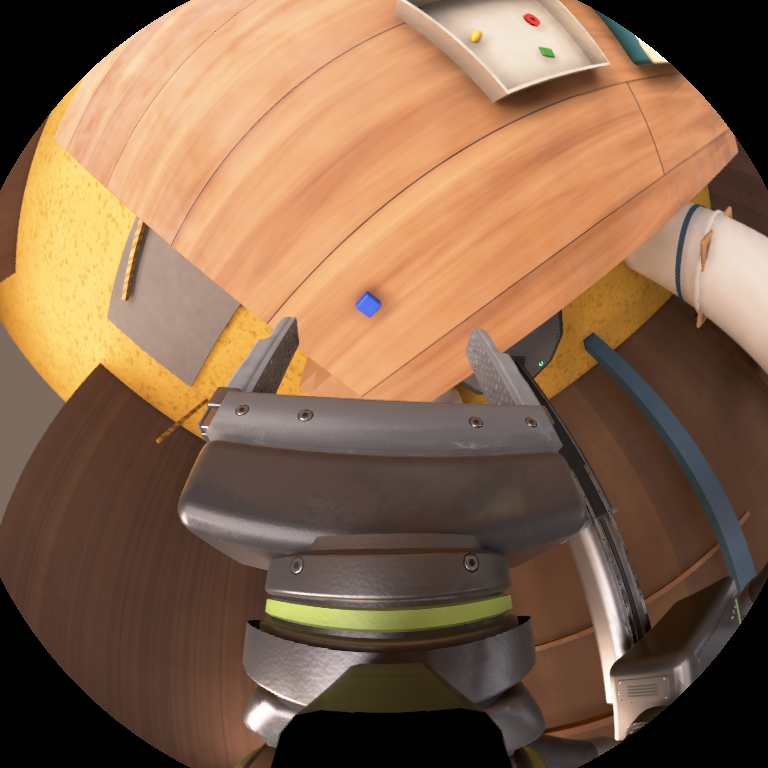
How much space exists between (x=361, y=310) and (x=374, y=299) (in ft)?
0.052

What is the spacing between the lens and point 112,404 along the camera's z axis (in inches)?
38.28

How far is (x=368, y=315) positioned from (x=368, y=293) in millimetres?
21

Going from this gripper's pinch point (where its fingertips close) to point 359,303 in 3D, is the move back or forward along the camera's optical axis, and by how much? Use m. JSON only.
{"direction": "forward", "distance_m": 0.066}

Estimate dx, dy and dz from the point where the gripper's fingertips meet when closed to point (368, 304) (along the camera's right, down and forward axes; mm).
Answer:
(-14, -41, 67)

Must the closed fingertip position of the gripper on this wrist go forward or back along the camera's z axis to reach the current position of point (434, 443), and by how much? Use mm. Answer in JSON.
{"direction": "back", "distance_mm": 94}

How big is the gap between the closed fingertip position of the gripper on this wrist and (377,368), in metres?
0.129

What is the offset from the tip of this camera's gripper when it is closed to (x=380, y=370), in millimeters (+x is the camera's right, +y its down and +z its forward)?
(-4, 16, 130)

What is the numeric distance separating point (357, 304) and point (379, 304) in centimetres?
2.0

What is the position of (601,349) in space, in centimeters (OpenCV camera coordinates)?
(119.0, -18.9, 106.0)

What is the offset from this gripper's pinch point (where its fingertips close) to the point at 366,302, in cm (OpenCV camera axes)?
(-1.6, -4.2, 6.5)

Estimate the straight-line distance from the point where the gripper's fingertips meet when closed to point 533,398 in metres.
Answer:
0.096

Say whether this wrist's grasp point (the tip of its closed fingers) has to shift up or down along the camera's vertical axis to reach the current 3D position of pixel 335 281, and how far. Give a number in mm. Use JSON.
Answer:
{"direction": "up", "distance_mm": 62}

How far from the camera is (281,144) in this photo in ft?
0.444

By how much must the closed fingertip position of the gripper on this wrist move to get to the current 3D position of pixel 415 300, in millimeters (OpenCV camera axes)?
(30, -49, 80)

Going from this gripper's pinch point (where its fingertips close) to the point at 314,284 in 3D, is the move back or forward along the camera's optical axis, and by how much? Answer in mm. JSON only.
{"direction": "forward", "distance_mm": 61}

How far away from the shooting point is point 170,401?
4.045 ft

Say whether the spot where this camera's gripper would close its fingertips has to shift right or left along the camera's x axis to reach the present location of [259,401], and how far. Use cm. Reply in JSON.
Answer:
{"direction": "left", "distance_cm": 3.9}

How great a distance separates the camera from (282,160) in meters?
0.145

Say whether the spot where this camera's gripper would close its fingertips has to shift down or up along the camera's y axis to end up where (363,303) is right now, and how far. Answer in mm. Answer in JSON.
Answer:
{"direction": "up", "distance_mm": 41}
